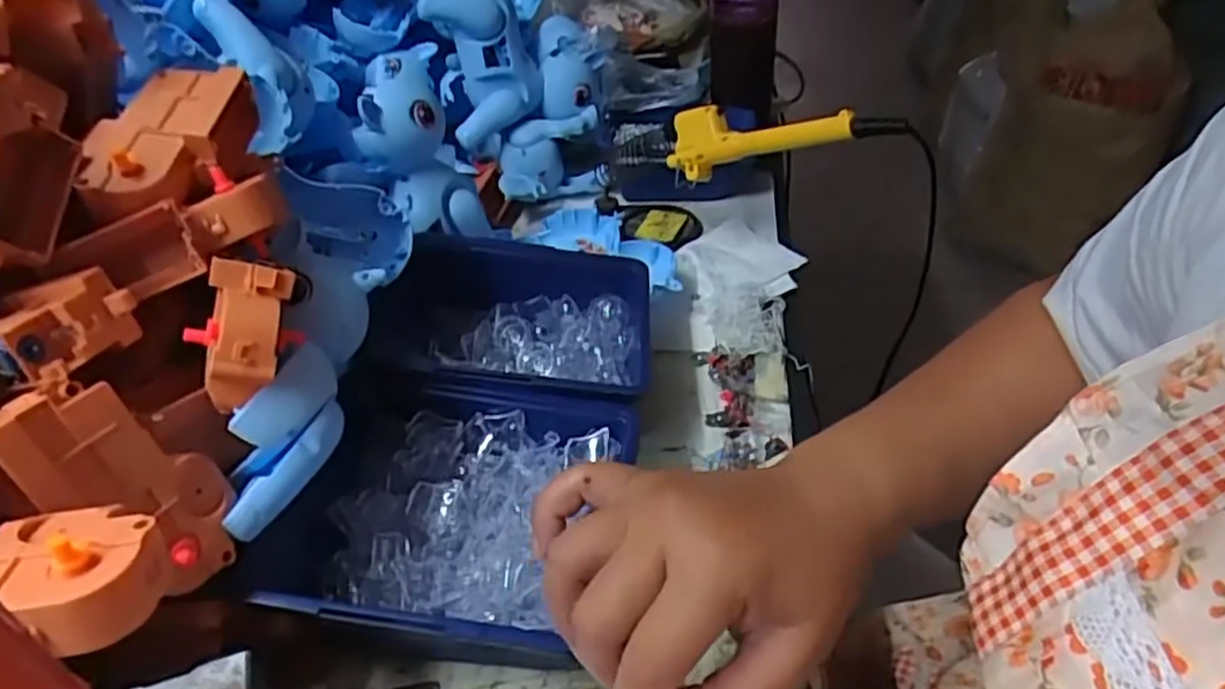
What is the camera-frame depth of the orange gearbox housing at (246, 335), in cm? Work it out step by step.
Opposite edges: (254, 262), (222, 414)
True span parallel to the image plane ≈ 6.4 cm
Span in pixels = √((254 − 222)² + (414 − 262)²) = 155 px
Focal length ≈ 760 px
Depth = focal length × true span ÷ span in pixels = 760 × 6.4 ÷ 155 = 31.4 cm
